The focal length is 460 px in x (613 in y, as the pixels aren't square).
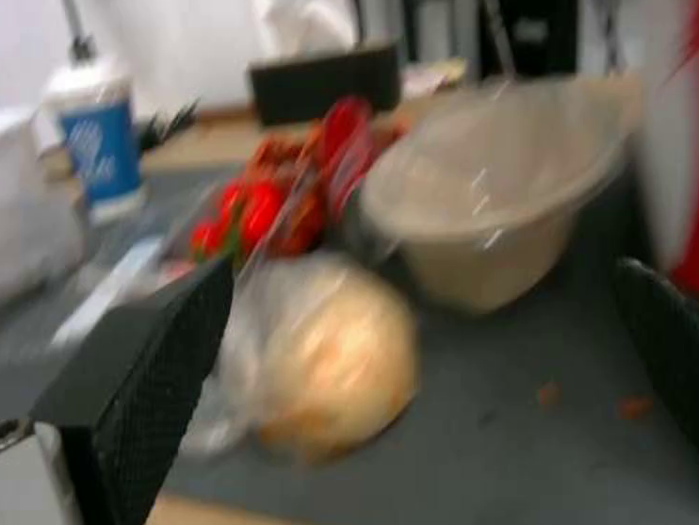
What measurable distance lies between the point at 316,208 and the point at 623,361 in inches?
10.06

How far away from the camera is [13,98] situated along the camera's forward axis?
1.075 meters

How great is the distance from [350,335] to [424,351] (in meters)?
0.075

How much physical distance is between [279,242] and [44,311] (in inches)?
8.51

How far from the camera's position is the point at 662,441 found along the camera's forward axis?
19.5 centimetres

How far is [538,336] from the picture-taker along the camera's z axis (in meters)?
0.263

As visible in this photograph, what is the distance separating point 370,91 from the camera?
68.5 centimetres

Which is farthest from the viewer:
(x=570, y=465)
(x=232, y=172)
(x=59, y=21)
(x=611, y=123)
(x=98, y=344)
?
(x=59, y=21)

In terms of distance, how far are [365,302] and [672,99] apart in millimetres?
152

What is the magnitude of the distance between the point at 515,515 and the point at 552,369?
7.5 centimetres

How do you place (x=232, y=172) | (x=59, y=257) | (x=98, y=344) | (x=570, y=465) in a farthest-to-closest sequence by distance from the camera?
1. (x=232, y=172)
2. (x=59, y=257)
3. (x=570, y=465)
4. (x=98, y=344)

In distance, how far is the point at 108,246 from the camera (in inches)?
19.03

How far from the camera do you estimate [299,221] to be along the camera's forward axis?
1.296ft

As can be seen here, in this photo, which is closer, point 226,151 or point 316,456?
point 316,456

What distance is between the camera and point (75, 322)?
0.395 meters

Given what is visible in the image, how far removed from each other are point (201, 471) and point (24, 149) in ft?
1.704

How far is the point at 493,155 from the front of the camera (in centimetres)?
32.3

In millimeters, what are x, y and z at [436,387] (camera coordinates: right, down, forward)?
(49, 52, 253)

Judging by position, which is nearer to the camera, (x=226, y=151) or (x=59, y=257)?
(x=59, y=257)

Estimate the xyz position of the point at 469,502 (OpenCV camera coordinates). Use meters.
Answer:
(0.053, 0.079, 0.199)

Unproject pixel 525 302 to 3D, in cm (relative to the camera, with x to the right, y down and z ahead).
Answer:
(11.4, 1.9, 28.9)

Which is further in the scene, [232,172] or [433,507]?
[232,172]

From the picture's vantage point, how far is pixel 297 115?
2.392 ft
